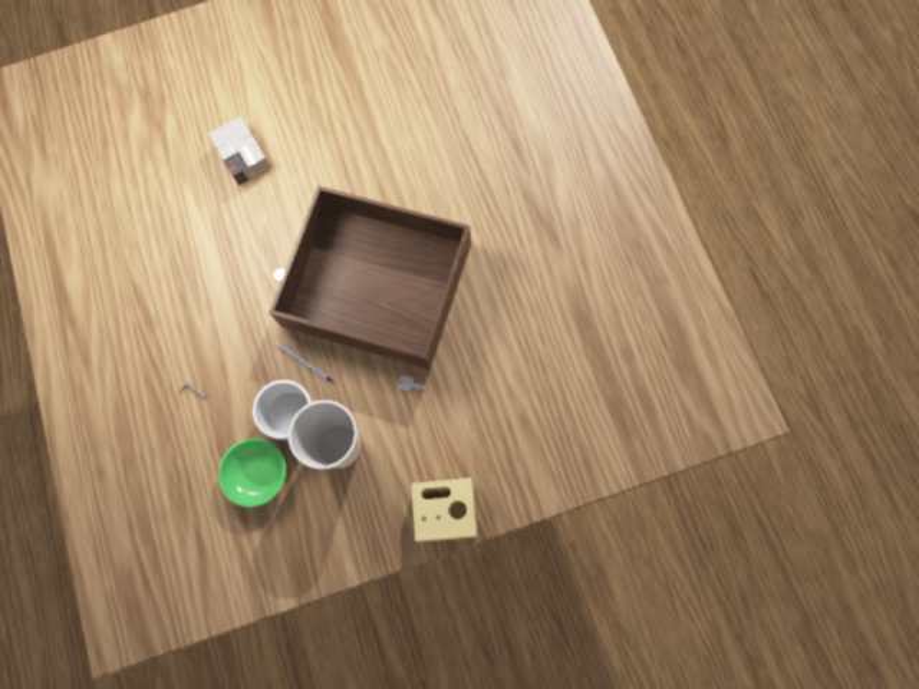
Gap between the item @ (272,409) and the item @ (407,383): 121 mm
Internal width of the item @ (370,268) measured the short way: 193 mm
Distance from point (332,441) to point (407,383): 133 mm
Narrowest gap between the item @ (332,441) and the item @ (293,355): 59 mm
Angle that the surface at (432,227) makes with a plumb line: 1°
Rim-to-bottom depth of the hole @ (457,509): 36 mm
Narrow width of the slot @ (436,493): 15 mm
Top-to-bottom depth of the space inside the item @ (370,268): 60 mm
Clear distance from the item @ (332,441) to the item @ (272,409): 7 mm
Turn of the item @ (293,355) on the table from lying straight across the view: 34°
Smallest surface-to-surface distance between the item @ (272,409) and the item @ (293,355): 33 mm
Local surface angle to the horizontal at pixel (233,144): 0°
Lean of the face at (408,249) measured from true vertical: 90°
